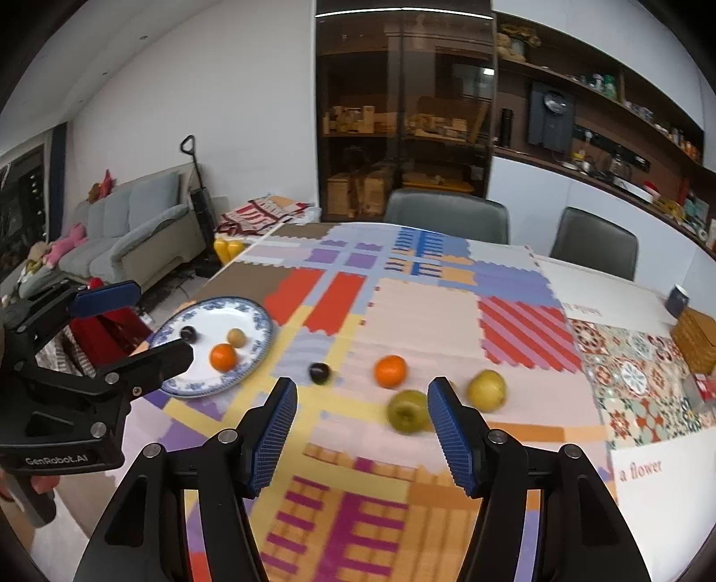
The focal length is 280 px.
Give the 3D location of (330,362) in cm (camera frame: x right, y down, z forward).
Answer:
(-4.2, 7.2, 36.2)

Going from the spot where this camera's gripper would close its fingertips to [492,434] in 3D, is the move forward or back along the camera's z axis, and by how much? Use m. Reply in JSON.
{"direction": "back", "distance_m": 0.055}

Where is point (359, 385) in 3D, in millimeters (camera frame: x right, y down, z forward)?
(-4, 95, 332)

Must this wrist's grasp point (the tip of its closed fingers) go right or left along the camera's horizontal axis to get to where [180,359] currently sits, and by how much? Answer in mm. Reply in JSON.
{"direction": "left", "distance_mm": 85}

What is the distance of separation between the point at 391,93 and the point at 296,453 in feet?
4.539

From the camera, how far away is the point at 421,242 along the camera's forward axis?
67.1 centimetres

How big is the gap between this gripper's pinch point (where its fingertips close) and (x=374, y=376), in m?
0.203

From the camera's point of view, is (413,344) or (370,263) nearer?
(413,344)

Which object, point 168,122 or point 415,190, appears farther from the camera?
point 168,122

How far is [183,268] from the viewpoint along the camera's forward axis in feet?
6.743

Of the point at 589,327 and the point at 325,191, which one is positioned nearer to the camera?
the point at 589,327

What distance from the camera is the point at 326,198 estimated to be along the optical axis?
4.595 feet

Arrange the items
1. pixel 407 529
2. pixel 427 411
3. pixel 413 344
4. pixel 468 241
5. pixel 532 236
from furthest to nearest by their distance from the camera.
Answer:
pixel 532 236 > pixel 468 241 > pixel 413 344 > pixel 427 411 > pixel 407 529

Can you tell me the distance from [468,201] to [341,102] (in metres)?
0.966

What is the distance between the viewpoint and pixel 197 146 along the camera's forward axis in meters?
1.581

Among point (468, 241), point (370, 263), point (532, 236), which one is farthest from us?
point (532, 236)

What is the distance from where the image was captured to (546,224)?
1012 millimetres

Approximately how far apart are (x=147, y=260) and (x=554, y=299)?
2.164m

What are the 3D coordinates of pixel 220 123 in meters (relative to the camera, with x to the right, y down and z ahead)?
(-1.016, -1.322, 1.453)

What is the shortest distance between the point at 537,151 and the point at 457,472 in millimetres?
1691

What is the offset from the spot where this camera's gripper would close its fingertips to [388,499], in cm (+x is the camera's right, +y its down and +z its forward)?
(2.4, 14.7, 9.0)

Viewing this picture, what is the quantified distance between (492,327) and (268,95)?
72.46 inches

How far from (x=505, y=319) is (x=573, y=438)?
0.782ft

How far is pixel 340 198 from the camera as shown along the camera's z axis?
4.621 feet

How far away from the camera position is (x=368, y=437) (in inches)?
10.90

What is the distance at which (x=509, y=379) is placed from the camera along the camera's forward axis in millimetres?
332

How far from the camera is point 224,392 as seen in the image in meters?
0.313
